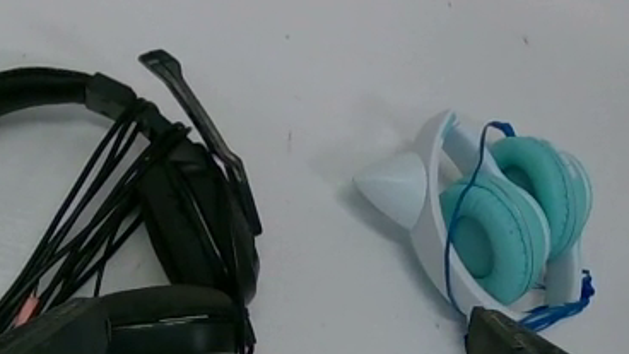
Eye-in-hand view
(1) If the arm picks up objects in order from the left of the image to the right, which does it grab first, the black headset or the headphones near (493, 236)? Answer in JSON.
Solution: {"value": "the black headset"}
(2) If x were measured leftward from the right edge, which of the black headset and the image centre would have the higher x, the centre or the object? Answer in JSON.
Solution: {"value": "the object"}
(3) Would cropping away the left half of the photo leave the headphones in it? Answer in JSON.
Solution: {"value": "yes"}
